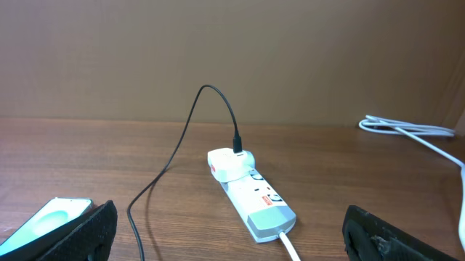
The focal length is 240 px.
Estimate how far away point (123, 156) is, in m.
0.493
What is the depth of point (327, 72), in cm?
58.5
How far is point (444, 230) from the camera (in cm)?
32.4
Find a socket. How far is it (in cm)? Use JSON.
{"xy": [251, 197], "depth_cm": 34.4}
